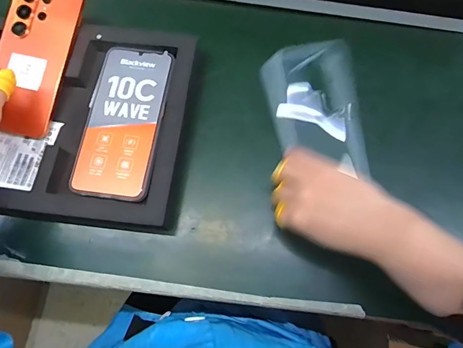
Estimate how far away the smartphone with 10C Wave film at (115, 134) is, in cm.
37.9
